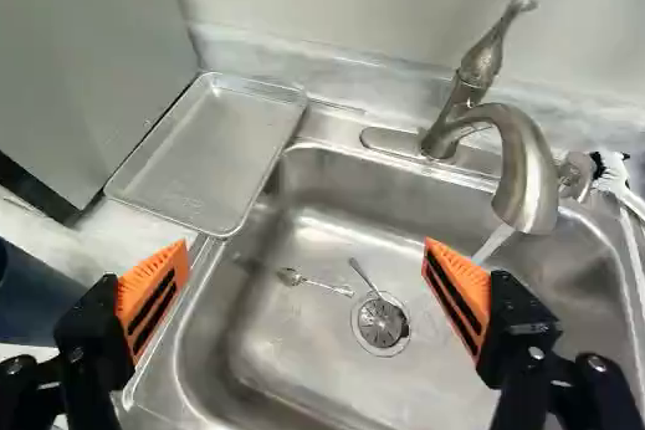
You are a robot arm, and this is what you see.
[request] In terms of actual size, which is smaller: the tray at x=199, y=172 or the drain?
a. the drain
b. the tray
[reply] a.
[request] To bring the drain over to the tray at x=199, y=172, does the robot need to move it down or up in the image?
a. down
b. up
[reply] b.
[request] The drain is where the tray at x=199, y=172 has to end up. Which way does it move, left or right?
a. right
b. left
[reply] a.
